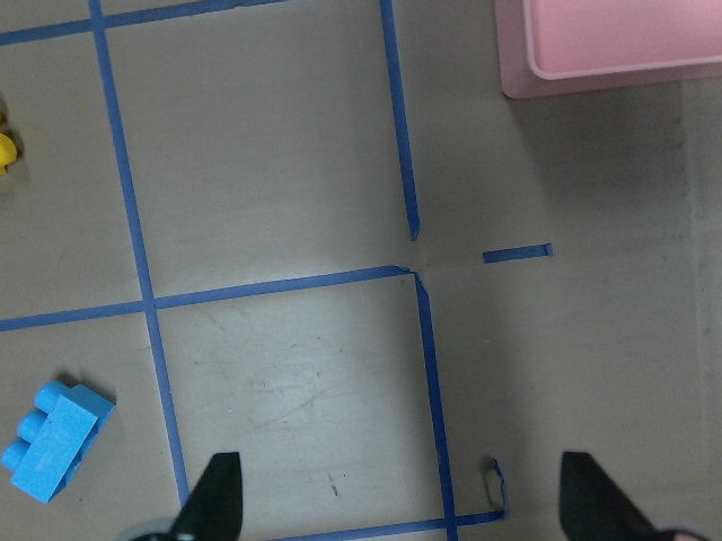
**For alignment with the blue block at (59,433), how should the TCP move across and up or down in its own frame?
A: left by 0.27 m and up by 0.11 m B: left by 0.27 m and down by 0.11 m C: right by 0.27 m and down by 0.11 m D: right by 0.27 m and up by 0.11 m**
B

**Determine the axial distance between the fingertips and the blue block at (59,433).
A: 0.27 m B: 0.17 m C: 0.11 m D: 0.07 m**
A

